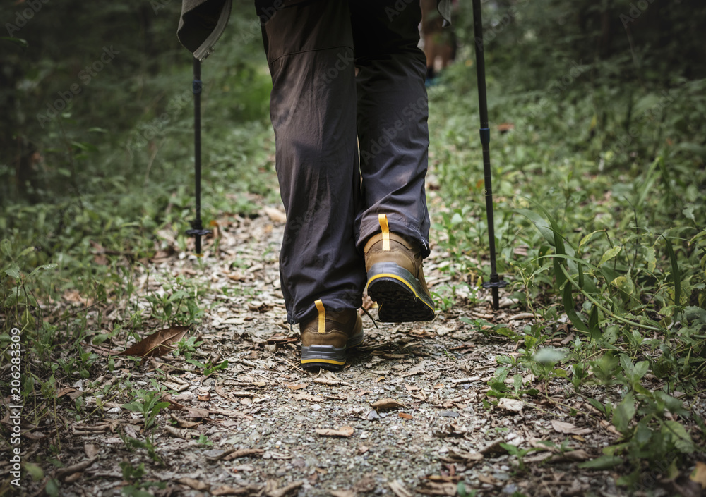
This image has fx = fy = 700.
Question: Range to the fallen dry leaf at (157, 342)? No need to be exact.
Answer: 1.4 m

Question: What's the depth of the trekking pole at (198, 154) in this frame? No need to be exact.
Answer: 1.8 m

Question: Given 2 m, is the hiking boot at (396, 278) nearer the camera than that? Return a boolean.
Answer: true

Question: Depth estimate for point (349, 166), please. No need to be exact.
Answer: 1.3 m

